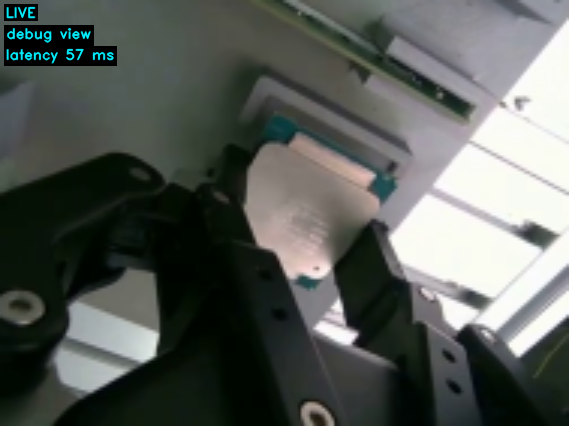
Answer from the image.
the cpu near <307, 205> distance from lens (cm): 14
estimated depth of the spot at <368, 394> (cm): 8
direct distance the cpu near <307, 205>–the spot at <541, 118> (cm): 9
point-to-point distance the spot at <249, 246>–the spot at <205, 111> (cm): 8
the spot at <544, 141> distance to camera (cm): 17
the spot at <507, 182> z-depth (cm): 17
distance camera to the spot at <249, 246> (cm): 9
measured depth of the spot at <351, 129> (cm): 14
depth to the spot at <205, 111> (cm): 15
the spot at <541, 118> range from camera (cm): 16
